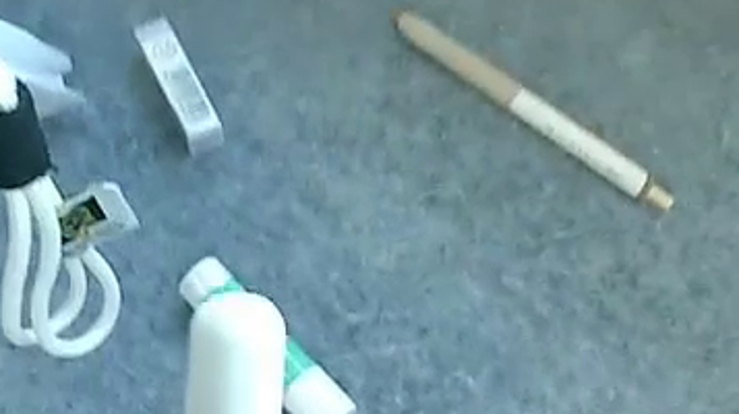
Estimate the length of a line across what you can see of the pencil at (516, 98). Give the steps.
Physical size ≈ 14.5 cm
Edges: (394, 13), (671, 206)
Apparent size = √((671 − 394)² + (206 − 13)²) = 338 px
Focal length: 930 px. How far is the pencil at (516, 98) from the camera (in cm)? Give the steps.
Depth = focal length × physical size / apparent size = 930 × 14.5 / 338 = 39.9 cm
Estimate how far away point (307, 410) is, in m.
0.345
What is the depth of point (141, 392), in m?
0.355
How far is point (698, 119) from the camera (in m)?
0.397
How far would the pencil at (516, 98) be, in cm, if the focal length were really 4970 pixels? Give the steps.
Depth = focal length × physical size / apparent size = 4970 × 14.5 / 338 = 213.2 cm
